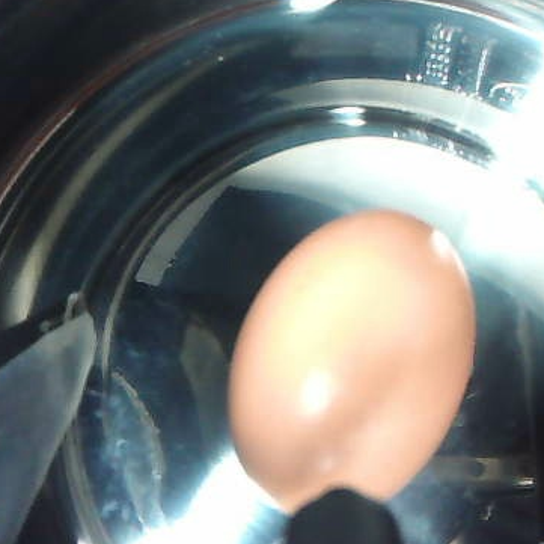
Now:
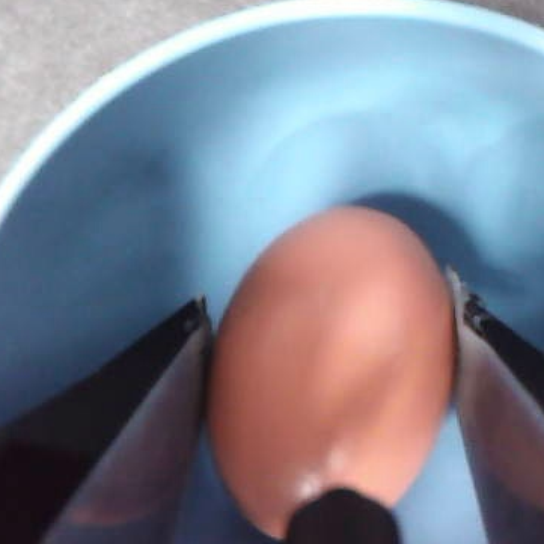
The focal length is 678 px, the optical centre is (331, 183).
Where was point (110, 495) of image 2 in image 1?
on the gripper
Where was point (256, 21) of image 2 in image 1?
out of view
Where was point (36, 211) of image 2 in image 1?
out of view
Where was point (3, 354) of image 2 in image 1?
out of view
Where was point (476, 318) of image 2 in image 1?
on the gripper
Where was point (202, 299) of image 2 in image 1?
on the gripper
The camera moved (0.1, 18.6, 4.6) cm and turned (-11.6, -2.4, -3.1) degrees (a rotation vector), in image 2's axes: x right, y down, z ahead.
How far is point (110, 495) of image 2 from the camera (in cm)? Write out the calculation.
Match in image 1: it moves with the camera, so can't triangulate
Estimated depth: about 8.2 cm
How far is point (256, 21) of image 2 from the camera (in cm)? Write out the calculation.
Match in image 1: out of view, so can't triangulate
Estimated depth: about 9.7 cm
